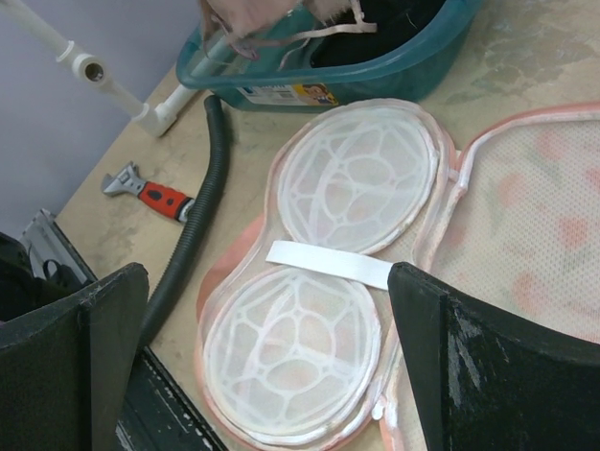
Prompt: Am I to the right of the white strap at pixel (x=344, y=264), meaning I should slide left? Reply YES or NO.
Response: NO

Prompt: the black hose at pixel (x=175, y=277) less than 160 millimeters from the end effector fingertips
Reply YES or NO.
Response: NO

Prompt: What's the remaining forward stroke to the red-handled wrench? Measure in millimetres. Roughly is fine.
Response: 275 millimeters.

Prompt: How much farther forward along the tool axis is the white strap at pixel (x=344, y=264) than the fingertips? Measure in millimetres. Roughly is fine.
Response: Close to 111 millimeters.

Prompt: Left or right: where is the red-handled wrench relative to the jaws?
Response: Left, as far as I can tell.

